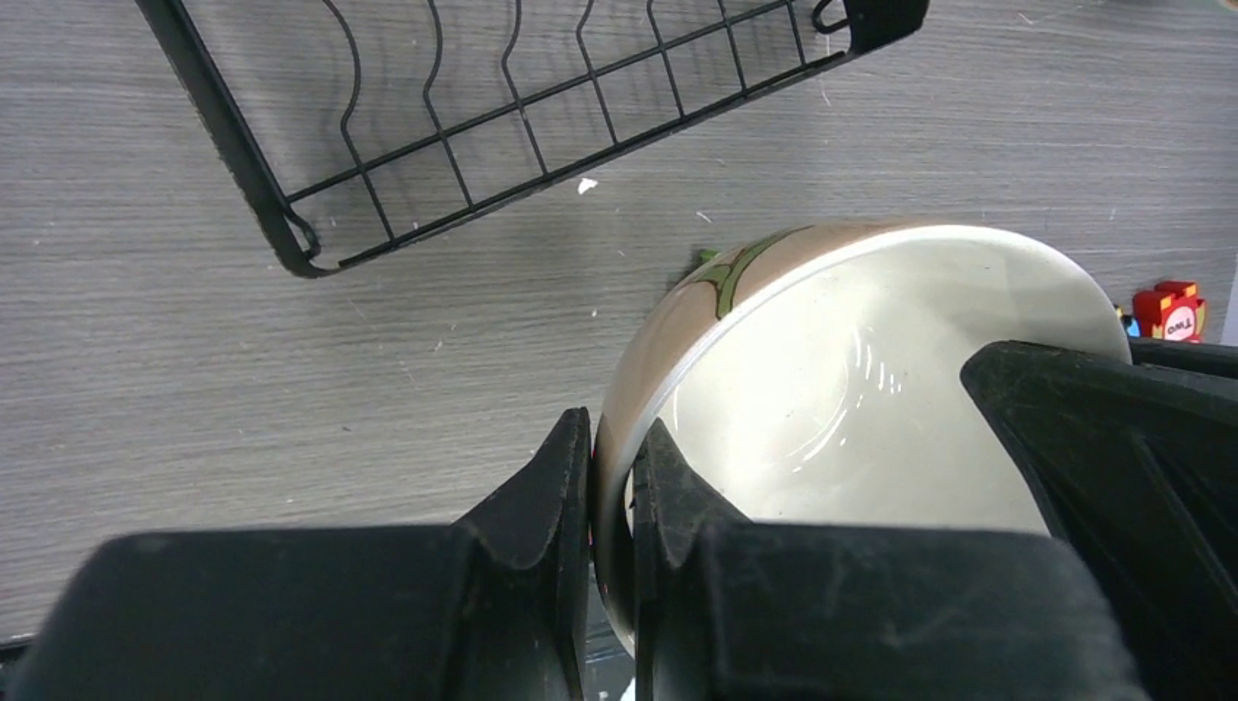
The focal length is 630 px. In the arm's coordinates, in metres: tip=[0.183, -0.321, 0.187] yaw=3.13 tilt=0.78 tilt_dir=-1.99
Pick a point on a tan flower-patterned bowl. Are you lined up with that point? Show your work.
Tan flower-patterned bowl: pixel (793, 361)
Going straight down, the gripper lands at: (486, 334)
Offset right in the image ≈ 0.053 m
Offset up in the image ≈ 0.014 m, after correcting for the viewing angle (in raw pixels, the point is below the landing spot)
Image right, in the arm's axes = (cos(yaw), sin(yaw)) = (cos(3.13), sin(3.13)) = (-1.000, 0.012)
Image up, in the arm's axes = (-sin(yaw), cos(yaw)) = (-0.012, -1.000)
Move = offset right × image right + offset up × image up = 0.053 × (-1.000, 0.012) + 0.014 × (-0.012, -1.000) = (-0.053, -0.013) m
Goal = tip + move = (0.183, -0.321) + (-0.053, -0.013) = (0.130, -0.334) m
Distance to move = √((-0.053)² + (-0.013)²) = 0.055 m
Lined up (within 0.02 m)? 0.055 ≥ 0.02, so no
